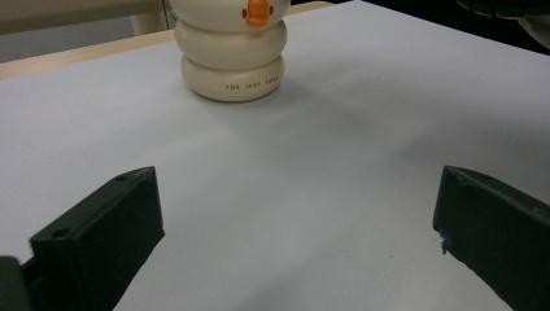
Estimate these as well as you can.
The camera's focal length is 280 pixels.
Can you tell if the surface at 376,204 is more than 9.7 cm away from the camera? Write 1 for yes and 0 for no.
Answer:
1
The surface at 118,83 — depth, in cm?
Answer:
29.0 cm, roughly.
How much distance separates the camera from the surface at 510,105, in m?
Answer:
It's roughly 0.303 m from the lens.
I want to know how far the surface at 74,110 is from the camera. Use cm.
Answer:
Close to 25.3 cm.
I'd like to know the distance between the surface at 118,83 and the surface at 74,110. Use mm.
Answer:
My estimate is 54 mm.
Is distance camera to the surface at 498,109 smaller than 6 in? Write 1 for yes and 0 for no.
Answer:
0
